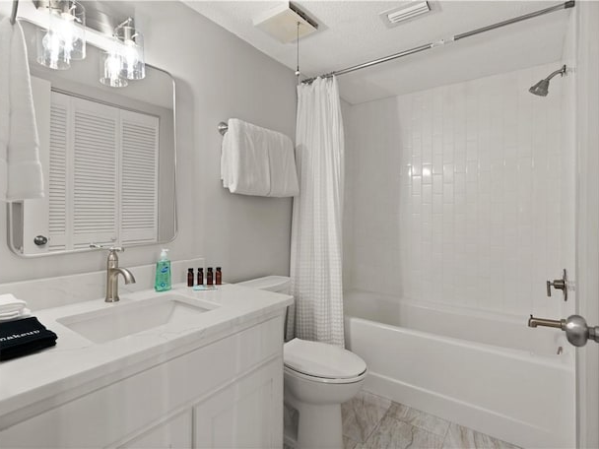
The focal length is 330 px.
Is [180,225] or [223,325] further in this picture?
[180,225]

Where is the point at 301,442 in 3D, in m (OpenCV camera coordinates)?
(0.01, 1.08, 1.63)

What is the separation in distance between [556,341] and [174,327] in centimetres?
234

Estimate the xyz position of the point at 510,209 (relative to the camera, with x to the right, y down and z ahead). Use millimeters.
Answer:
(1559, -113, 2430)

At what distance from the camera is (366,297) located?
2957mm

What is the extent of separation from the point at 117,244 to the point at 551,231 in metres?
2.68

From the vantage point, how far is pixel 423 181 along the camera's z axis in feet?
9.17

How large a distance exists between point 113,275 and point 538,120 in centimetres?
279

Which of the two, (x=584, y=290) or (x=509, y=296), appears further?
(x=509, y=296)

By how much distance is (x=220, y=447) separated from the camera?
3.61 ft

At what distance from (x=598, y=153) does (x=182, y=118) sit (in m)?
1.62

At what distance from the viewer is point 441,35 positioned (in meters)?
1.96

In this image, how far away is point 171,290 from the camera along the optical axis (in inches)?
58.7

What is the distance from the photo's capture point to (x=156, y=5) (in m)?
1.56

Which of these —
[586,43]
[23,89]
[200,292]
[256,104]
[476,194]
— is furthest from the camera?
[476,194]

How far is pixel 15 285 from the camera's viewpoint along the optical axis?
3.69 feet

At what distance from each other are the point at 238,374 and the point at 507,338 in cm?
207

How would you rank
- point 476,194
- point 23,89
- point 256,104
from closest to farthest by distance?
point 23,89
point 256,104
point 476,194

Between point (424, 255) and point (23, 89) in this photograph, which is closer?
point (23, 89)

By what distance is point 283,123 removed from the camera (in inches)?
91.6

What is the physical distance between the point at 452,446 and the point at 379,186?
2002mm

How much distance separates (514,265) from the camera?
7.95ft

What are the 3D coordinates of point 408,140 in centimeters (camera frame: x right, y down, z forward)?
(95, -73, 287)
